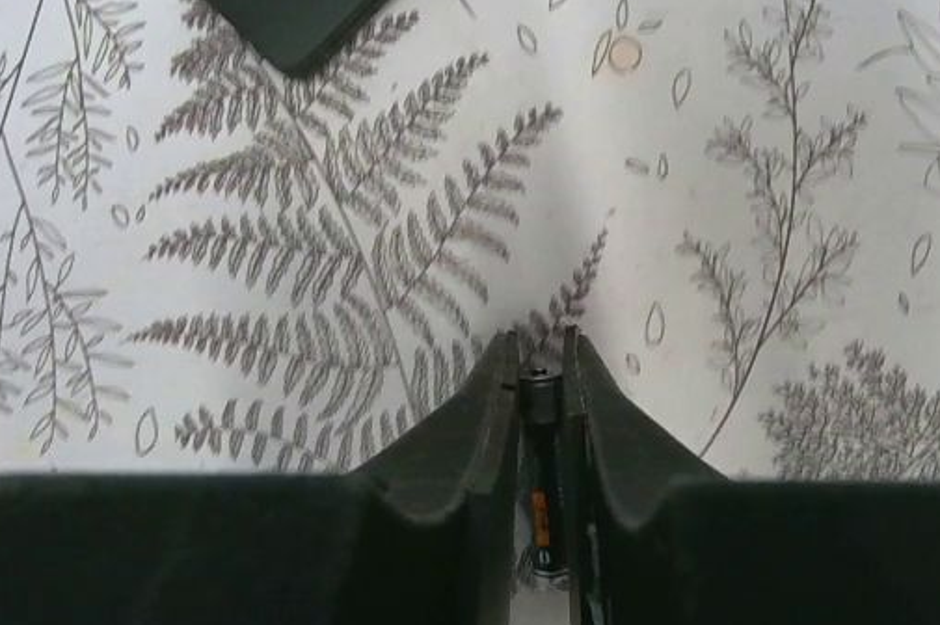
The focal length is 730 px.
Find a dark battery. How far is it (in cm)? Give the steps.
Pixel: (538, 393)
Endpoints: (540, 369), (544, 577)
Size in the image = √((544 − 540)² + (577 − 369)²) = 208 px
Physical size ≈ 4.1 cm
Distance = focal length × physical size / size in the image = 730 × 4.1 / 208 = 14.4 cm
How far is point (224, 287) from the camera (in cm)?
15.4
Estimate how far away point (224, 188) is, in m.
0.156
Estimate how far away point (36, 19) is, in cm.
15.8
